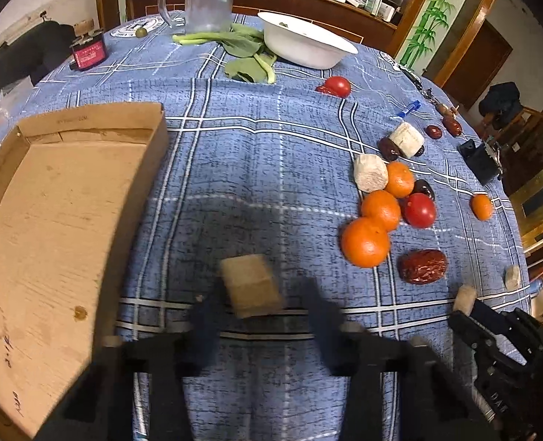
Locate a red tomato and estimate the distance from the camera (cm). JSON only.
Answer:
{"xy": [419, 210], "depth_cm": 16.0}

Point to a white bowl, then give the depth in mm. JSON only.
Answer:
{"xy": [303, 46], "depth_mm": 220}

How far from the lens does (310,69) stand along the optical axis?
10.36 inches

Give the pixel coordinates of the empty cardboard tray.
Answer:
(38, 227)

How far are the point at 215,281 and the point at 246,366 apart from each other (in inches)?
2.05

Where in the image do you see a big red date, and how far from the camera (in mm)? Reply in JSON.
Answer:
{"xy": [422, 265], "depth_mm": 136}

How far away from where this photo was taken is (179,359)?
0.065 metres

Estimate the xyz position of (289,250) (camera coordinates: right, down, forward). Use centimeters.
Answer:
(1.1, 1.9, 14.2)

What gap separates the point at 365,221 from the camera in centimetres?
13.8

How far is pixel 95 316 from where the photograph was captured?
0.072 m

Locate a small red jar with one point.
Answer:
[89, 51]

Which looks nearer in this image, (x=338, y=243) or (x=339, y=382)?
(x=339, y=382)

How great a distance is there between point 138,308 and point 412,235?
0.699 ft

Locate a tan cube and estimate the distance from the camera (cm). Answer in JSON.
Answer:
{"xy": [251, 284], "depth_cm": 10.3}

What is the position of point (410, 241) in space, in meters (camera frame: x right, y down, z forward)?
(0.119, 0.017, 0.168)

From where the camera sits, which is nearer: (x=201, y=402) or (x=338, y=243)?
(x=201, y=402)

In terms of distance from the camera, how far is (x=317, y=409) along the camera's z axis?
0.324 feet

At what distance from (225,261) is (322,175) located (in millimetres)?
107

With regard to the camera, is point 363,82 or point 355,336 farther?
point 363,82

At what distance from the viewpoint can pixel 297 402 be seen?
0.326 feet

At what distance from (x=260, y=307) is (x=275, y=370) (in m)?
0.043

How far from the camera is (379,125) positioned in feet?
0.770

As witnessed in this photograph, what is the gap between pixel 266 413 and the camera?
0.307 feet
